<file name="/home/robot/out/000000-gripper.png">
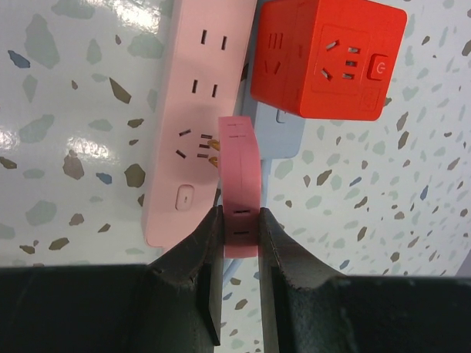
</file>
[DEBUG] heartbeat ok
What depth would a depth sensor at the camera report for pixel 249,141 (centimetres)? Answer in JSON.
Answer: {"result_cm": 13.1}
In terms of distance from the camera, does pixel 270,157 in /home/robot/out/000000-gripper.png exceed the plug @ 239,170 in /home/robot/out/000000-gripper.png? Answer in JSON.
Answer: {"result": true}
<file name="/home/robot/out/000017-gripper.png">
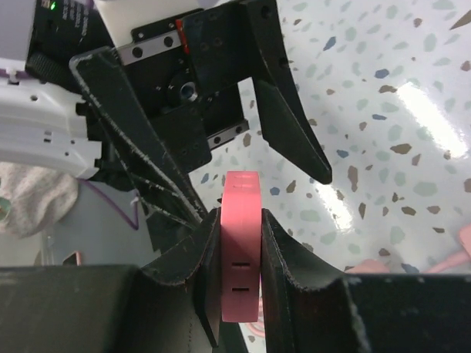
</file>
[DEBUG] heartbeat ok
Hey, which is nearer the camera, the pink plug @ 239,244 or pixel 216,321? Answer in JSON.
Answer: {"result": "pixel 216,321"}
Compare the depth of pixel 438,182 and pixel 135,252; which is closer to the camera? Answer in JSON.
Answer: {"result": "pixel 438,182"}
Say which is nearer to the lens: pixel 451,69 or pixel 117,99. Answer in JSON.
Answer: {"result": "pixel 117,99"}
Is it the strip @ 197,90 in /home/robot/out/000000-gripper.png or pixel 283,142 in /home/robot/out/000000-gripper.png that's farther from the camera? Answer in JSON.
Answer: {"result": "pixel 283,142 in /home/robot/out/000000-gripper.png"}
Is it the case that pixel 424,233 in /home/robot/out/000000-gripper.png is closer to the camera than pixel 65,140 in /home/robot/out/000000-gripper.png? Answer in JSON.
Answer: {"result": false}
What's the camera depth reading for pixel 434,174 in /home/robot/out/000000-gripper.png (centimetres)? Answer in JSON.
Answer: {"result_cm": 37.4}
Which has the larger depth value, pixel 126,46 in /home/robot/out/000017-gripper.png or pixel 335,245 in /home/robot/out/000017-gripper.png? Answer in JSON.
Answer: {"result": "pixel 335,245 in /home/robot/out/000017-gripper.png"}
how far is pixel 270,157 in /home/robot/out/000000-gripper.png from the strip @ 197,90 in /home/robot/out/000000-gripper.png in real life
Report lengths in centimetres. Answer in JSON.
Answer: {"result_cm": 8.0}
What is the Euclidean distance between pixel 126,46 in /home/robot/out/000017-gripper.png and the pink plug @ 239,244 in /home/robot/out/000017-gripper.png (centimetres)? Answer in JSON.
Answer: {"result_cm": 12.9}
